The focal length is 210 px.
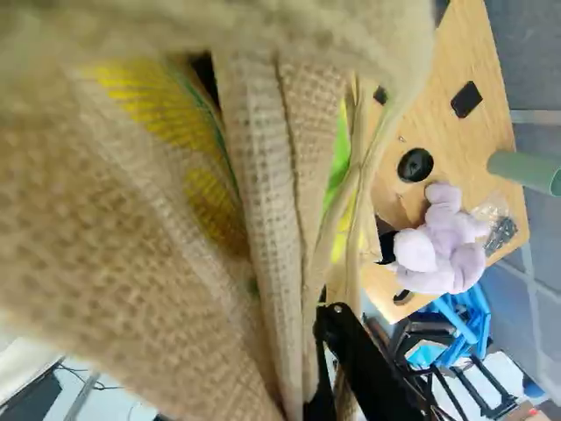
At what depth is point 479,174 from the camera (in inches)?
23.41

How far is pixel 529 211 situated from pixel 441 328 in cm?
98.3

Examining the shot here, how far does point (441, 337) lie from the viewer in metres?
1.307

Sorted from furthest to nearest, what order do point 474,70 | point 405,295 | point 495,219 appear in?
point 405,295 → point 495,219 → point 474,70

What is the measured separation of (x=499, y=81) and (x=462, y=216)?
339 millimetres

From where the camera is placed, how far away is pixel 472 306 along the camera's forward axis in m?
1.640

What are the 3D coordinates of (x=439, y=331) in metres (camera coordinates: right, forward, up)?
(0.966, 1.328, -0.718)

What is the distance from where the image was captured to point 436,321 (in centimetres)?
131.4

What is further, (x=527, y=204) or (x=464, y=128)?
(x=527, y=204)

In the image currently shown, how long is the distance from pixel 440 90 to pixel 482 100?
0.415 ft

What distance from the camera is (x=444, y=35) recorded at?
438mm

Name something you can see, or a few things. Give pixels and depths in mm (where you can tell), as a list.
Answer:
- bag (131,246)
- green cup (526,170): 489 mm

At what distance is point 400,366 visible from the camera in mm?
1363

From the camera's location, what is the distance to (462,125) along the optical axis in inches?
20.80

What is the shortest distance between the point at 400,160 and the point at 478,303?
69.30 inches

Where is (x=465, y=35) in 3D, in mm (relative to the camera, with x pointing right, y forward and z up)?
(390, 443, 402)

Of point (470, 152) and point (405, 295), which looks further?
point (405, 295)

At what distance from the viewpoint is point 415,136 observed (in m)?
0.524
